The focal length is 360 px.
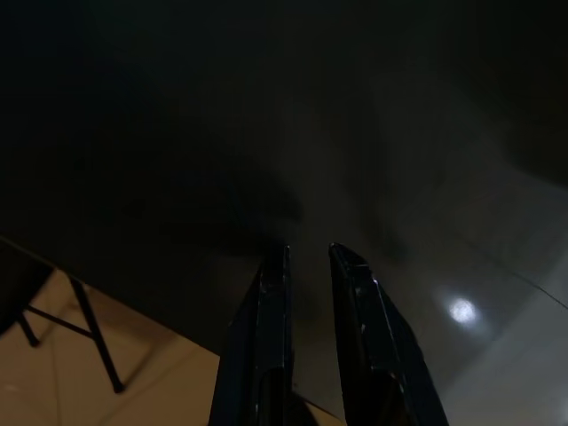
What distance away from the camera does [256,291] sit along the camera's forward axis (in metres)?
0.082

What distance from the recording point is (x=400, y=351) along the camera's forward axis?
0.070 metres

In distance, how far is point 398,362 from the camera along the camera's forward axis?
0.067 meters

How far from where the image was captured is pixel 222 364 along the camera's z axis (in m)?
0.069

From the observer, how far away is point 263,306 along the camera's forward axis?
7.6cm

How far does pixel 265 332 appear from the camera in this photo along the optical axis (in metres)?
0.071

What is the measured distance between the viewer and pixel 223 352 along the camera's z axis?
71mm

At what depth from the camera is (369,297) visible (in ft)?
0.261
